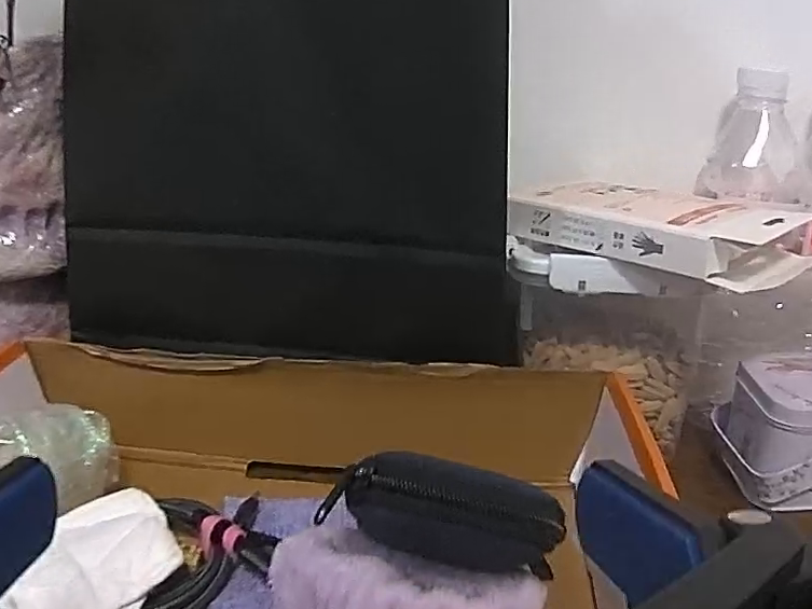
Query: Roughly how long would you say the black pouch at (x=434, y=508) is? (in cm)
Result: 7.1 centimeters
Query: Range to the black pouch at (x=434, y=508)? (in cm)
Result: 23.3 centimeters
